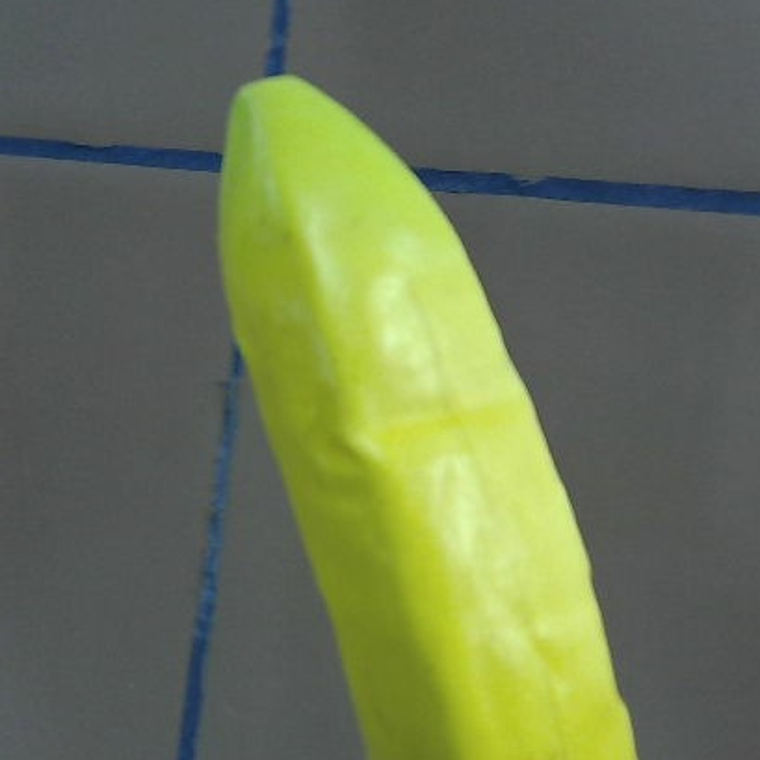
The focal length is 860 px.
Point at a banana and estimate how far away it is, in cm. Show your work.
Position in the image: (428, 500)
Endpoints: (292, 506), (539, 429)
Size in pixels = sqrt((539 - 292)**2 + (506 - 429)**2) = 259 px
Real size ~ 3.8 cm
Depth = focal length * real size / size in pixels = 860 * 3.8 / 259 = 12.6 cm
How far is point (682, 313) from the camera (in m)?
0.37
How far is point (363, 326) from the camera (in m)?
0.12
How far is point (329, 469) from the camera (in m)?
0.12
